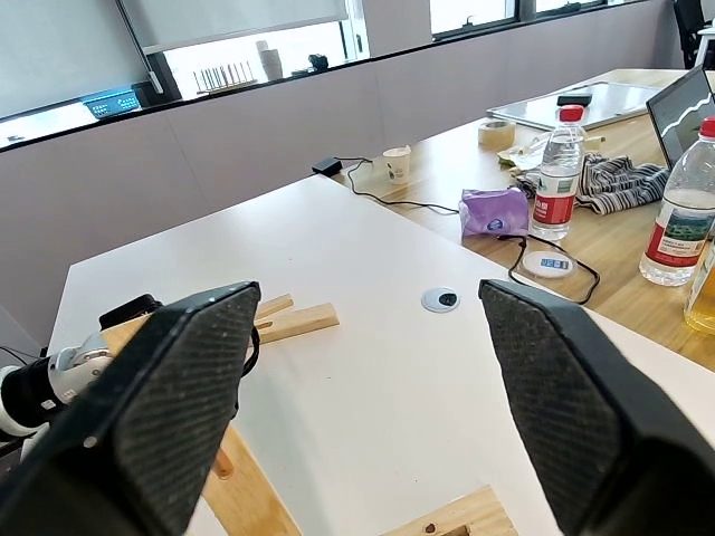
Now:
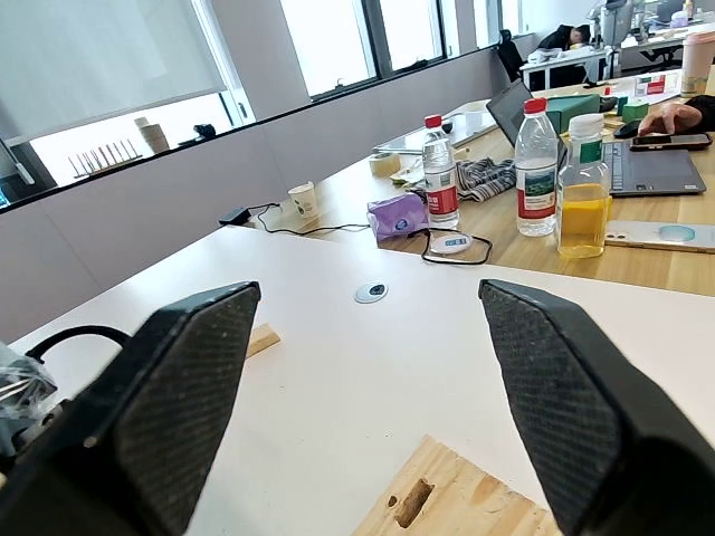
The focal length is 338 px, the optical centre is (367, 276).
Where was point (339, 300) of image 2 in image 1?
[405, 298]
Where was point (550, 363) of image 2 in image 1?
on the gripper
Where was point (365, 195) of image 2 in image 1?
[464, 170]
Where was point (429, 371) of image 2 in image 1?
[480, 418]
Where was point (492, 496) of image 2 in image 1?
out of view
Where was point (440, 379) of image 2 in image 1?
[490, 432]
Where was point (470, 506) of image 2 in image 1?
out of view
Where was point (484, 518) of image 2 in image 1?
out of view
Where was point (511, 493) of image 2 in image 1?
out of view
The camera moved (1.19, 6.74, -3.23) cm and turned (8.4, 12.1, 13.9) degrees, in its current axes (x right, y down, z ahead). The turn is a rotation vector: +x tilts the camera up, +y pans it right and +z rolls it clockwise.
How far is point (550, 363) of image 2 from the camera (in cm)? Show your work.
Same point in image 1: it moves with the camera, so can't triangulate
Depth ≈ 6.7 cm
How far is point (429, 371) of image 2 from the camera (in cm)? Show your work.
Same point in image 1: (480, 418)
Lens distortion: small
With the camera's turn undone = (480, 418) rotated by (-8.4, -12.1, -13.9) degrees = (447, 446)
Disparity in y = 446 - 371 = 75 px
Pixels from centre = 446 - 276 = 170 px
Depth = (focal length × move down - pixels from centre × move ahead) / disparity = (338 × 6.74 - 170 × (-3.23)) / 75 = (2278.12 - (-549.1)) / 75 = 2827.22 / 75 = 37.7 cm
